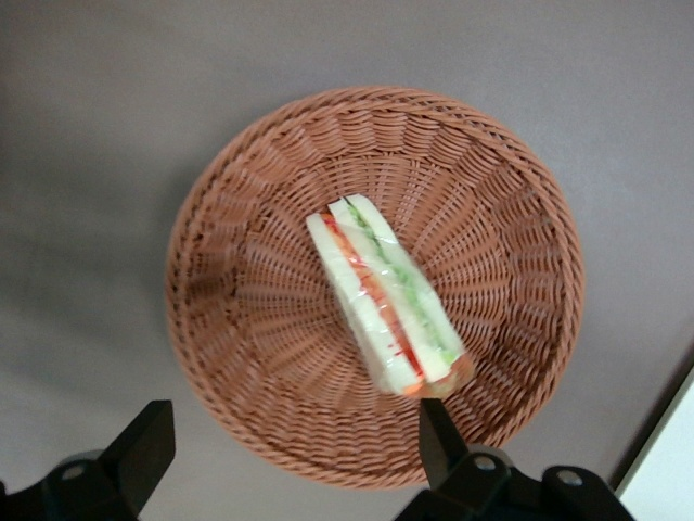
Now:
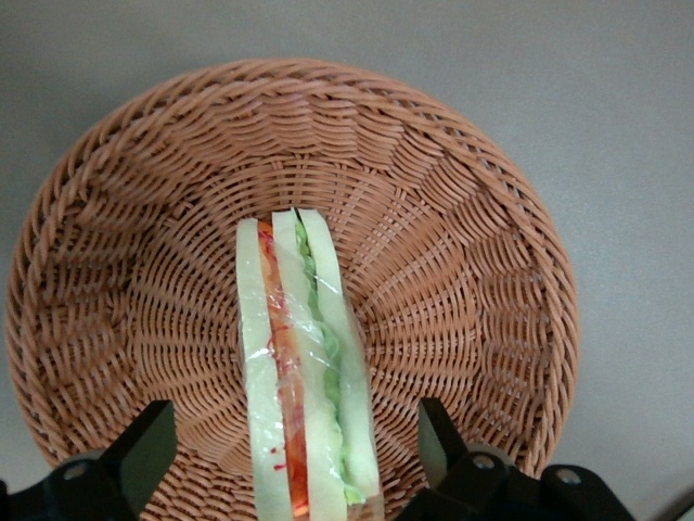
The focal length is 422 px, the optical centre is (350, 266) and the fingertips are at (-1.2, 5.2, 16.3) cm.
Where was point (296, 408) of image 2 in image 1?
[396, 319]
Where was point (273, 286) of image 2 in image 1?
[349, 251]
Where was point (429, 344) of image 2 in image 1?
[469, 268]
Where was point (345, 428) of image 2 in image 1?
[432, 321]
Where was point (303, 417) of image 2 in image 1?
[401, 323]
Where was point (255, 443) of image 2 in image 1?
[375, 346]
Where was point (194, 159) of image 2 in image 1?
[263, 183]
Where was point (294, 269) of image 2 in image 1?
[359, 237]
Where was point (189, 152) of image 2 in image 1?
[259, 179]
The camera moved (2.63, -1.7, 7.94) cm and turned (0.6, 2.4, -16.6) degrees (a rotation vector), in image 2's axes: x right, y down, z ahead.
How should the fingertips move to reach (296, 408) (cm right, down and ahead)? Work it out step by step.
In image 1: (396, 319)
Lens distortion: small
Without the rotation = (396, 319) rotated by (-0.6, -2.4, 16.6) degrees = (361, 332)
Disparity in y = 332 − 408 = -76 px
Pixels from centre = 332 − 266 = 66 px
Depth = (focal length × move down − pixels from centre × move ahead) ÷ disparity = (422 × (-1.7) − 66 × 7.94) ÷ (-76) = (-717.4 − 524.04) ÷ (-76) = -1241.44 ÷ (-76) = 16.3 cm
Right of the camera = (x − centre x) × depth ÷ focal length = (296 − 350) × 16.3 ÷ 422 = -2.1 cm
Down from the camera = (y − centre y) × depth ÷ focal length = (408 − 266) × 16.3 ÷ 422 = 5.5 cm
From the fingertips = (right, down, depth) − fingertips = (-2.1, 5.5, 16.3) − (-1.2, 5.2, 16.3) = (-0.9, 0.3, 0.0) cm
Between the fingers? yes
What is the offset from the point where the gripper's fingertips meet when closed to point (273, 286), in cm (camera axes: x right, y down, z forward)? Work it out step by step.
In image 1: (349, 251)
Lens distortion: small
Without the rotation = (349, 251) rotated by (-0.6, -2.4, 16.6) degrees = (335, 253)
Disparity in x = 335 − 273 = 62 px
Pixels from centre = 335 − 350 = -15 px
Depth = (focal length × move right − pixels from centre × move ahead) ÷ disparity = (422 × 2.63 − (-15) × 7.94) ÷ 62 = (1109.86 − (-119.1)) ÷ 62 = 1228.96 ÷ 62 = 19.8 cm
Right of the camera = (x − centre x) × depth ÷ focal length = (273 − 350) × 19.8 ÷ 422 = -3.6 cm
Down from the camera = (y − centre y) × depth ÷ focal length = (286 − 266) × 19.8 ÷ 422 = 0.9 cm
From the fingertips = (right, down, depth) − fingertips = (-3.6, 0.9, 19.8) − (-1.2, 5.2, 16.3) = (-2.4, -4.3, 3.5) cm
Between the fingers? no
